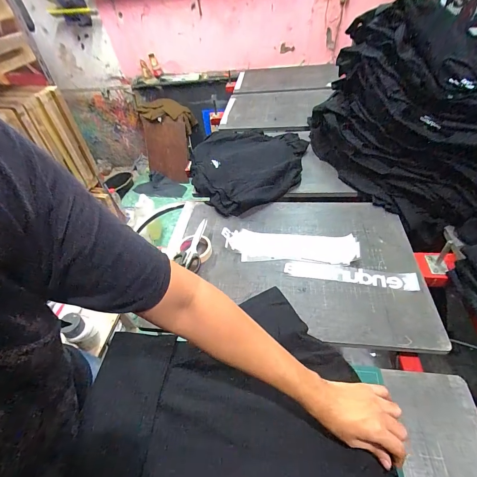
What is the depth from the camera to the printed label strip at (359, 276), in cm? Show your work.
Opposite edges: (283, 269), (419, 283)
True span across the line of sight ≈ 33.1 cm
Span in pixels = √((419 − 283)² + (283 − 269)²) = 137 px
Focal length ≈ 280 px
Depth = focal length × true span / span in pixels = 280 × 33.1 / 137 = 67.6 cm
